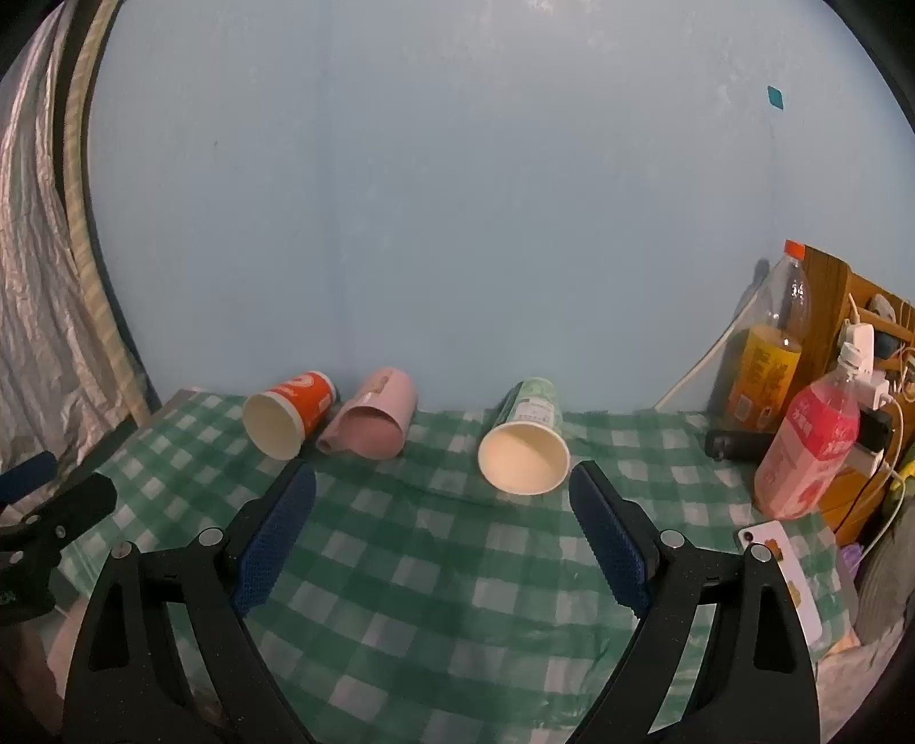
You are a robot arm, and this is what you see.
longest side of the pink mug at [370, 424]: 109 mm.
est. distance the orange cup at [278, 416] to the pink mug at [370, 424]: 107 mm.
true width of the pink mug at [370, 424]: 77 mm.
